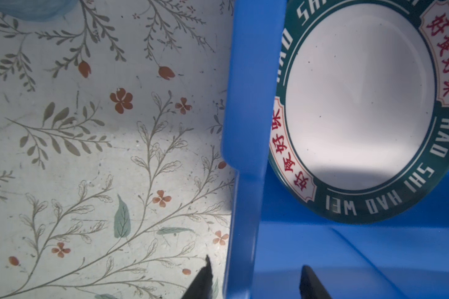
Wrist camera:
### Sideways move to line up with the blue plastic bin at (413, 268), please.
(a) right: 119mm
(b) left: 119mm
a

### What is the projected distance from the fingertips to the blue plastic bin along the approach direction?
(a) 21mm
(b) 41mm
b

